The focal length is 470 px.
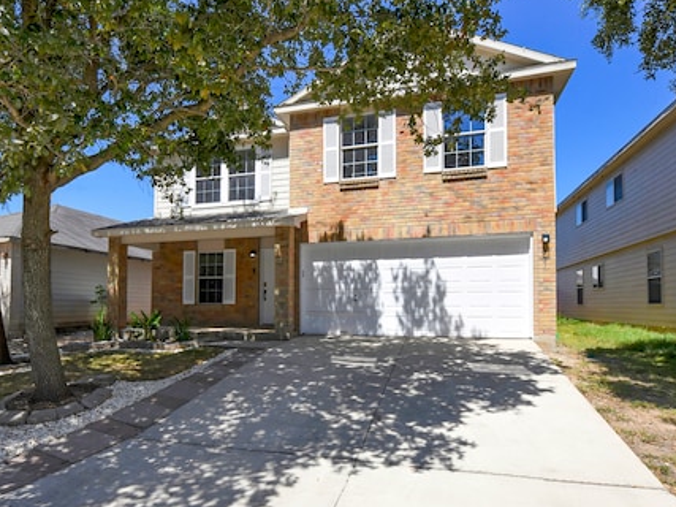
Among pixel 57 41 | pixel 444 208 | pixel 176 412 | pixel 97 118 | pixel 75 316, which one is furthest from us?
pixel 75 316

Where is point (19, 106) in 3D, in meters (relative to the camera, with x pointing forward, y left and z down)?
(5.05, 3.73, -1.72)

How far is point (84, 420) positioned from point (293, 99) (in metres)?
9.36

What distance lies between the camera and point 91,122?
486 cm

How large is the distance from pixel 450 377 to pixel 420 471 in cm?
337

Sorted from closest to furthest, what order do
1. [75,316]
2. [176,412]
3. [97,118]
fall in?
[97,118] < [176,412] < [75,316]

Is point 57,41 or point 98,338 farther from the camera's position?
point 98,338

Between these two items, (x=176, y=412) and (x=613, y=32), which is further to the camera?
(x=613, y=32)

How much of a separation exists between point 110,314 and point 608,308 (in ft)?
55.1

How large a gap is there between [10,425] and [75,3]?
16.5 feet

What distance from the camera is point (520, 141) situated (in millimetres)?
11142

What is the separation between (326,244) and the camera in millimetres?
12168

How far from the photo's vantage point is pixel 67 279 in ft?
51.4

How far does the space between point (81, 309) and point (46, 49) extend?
14.6 meters

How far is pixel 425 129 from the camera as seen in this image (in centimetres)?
1173

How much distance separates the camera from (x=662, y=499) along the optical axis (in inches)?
155

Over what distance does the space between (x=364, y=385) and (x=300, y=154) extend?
716 cm

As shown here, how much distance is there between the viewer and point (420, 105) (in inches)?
319

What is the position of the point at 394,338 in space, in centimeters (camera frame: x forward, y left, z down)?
(1138, -129, 205)

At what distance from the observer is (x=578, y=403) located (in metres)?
6.49

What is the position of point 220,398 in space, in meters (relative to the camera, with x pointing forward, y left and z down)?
(6.57, 1.73, 2.12)

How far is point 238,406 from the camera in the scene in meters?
6.22
